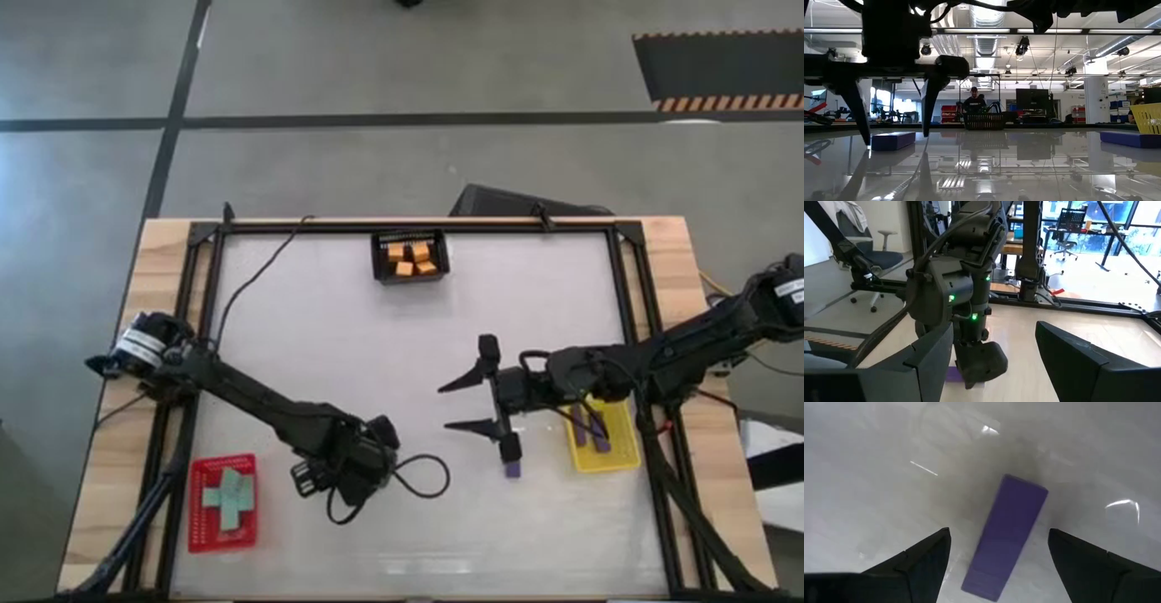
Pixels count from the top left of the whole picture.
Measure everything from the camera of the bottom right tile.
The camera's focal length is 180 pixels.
Work out how far the gripper fingertips are from the purple block at (x=1006, y=537).
0.6 centimeters.
